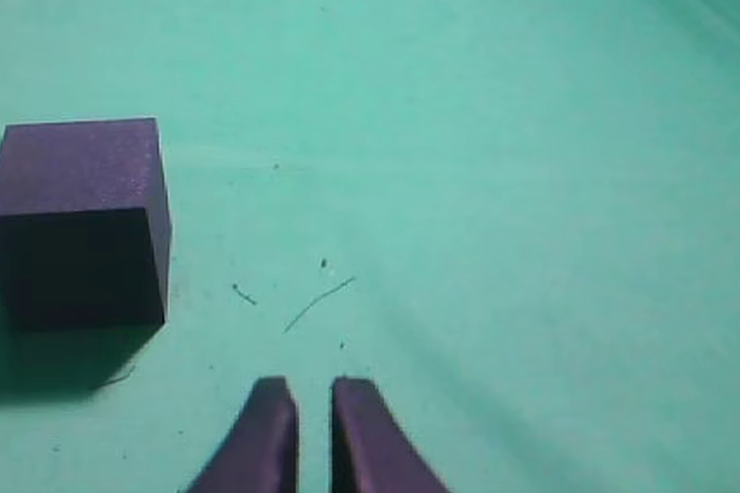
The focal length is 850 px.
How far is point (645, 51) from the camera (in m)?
0.477
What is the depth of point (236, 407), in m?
0.283
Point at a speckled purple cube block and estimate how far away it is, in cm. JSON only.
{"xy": [73, 222], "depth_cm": 28.1}
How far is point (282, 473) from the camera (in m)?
0.089
